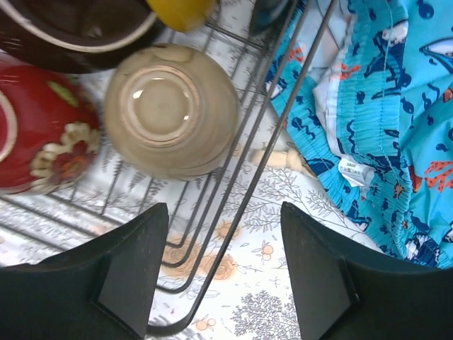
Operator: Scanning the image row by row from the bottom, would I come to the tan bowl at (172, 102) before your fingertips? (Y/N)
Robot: N.
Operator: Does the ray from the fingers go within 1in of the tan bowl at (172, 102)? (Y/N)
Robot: N.
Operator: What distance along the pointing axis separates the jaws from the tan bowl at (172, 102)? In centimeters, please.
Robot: Still 7.0cm.
